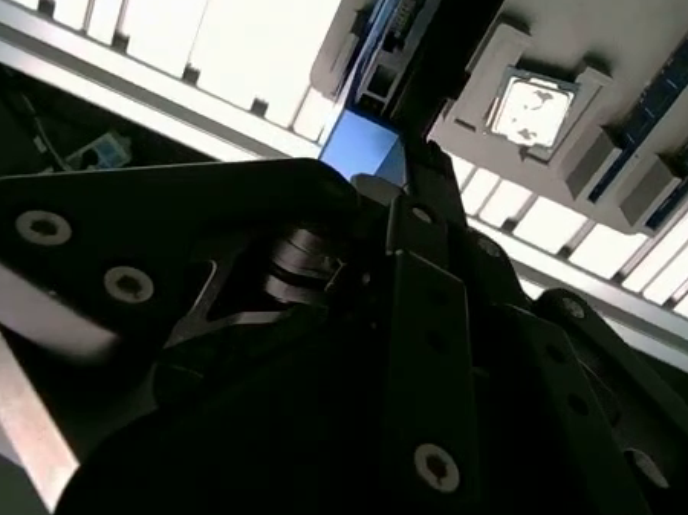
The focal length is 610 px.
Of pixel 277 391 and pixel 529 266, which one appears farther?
pixel 529 266

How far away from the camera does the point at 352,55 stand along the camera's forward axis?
0.957 feet

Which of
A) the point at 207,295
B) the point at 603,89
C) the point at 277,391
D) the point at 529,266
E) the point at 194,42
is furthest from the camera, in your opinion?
the point at 529,266

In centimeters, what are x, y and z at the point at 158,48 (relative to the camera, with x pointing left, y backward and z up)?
(9.7, -31.2, 11.0)

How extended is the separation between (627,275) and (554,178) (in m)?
0.094

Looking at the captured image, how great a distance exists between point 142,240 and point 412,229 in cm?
5.2

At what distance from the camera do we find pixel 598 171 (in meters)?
0.294

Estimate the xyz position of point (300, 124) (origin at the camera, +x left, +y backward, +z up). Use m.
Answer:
(0.024, -0.330, 0.073)

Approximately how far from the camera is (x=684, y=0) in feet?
0.872

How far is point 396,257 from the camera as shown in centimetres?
10.0

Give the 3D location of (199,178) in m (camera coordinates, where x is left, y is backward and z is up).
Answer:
(0.024, -0.099, 0.013)

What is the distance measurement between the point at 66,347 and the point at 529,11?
0.877ft

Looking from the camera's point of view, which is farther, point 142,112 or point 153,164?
point 153,164

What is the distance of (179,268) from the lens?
81 mm

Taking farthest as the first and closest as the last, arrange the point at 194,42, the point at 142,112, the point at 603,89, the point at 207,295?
the point at 142,112 → the point at 194,42 → the point at 603,89 → the point at 207,295

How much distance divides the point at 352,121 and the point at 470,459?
10.5cm

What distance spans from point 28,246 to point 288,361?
35 millimetres

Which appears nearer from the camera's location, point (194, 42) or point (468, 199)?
point (194, 42)

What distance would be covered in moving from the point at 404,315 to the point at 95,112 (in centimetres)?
128.2

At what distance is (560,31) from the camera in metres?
0.279

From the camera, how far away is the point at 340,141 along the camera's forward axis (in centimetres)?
16.1

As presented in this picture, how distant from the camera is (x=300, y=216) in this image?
0.106 m

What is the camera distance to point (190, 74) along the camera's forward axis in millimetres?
321
